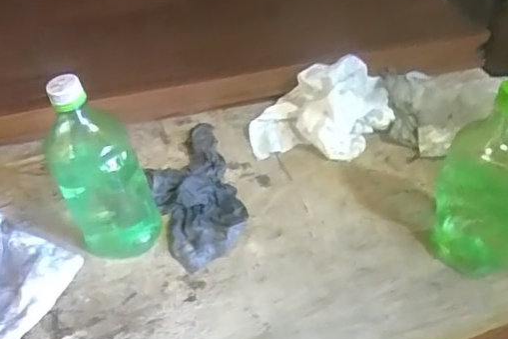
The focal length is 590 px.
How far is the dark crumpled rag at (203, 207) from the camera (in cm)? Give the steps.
Edges: (188, 133), (234, 244)
Actual span ≈ 13.9 cm
Apparent span = √((234 - 188)² + (244 - 133)²) = 120 px
Distance from the camera = focal length · actual span / apparent span = 590 · 13.9 / 120 = 68.3 cm
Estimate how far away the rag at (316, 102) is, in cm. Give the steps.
Edges: (251, 121), (392, 121)
Actual span ≈ 18.1 cm
Apparent span = 392 - 251 = 141 px
Distance from the camera = focal length · actual span / apparent span = 590 · 18.1 / 141 = 75.7 cm
